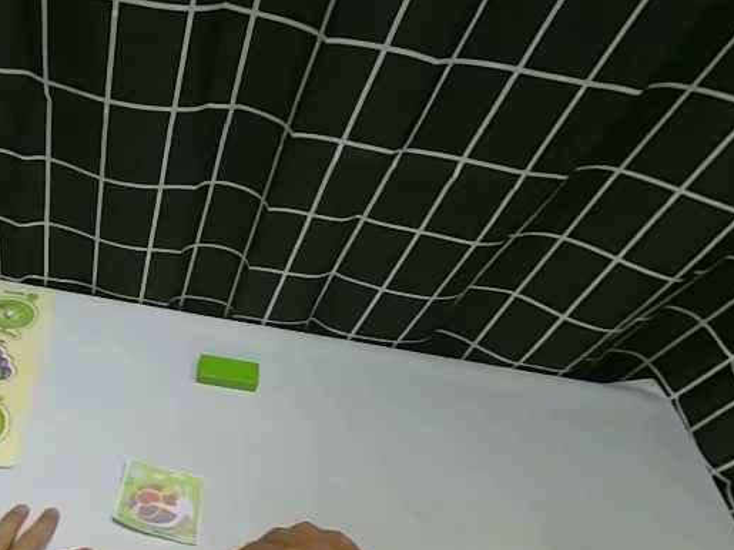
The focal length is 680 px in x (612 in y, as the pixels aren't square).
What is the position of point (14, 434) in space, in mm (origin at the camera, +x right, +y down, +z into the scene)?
(-294, 149, 517)

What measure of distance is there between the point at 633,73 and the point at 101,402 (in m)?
0.51

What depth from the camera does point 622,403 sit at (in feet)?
2.73

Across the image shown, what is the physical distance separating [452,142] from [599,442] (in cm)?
40.0

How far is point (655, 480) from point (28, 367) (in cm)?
63.2

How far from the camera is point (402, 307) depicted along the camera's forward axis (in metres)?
0.73

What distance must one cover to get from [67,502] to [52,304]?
9.29 inches

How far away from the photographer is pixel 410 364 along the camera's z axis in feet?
2.48

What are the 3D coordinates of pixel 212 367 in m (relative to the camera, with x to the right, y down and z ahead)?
(-0.146, 0.097, 0.634)

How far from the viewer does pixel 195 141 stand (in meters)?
0.56

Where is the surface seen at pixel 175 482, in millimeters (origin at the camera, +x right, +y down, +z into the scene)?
(-158, 195, 544)

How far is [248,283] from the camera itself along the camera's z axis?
0.70m

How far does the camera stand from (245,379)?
0.64 meters

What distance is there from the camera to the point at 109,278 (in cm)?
66.5

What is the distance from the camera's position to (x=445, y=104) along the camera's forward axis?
560 mm

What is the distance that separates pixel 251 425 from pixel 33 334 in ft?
0.76

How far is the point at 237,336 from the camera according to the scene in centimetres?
69.5
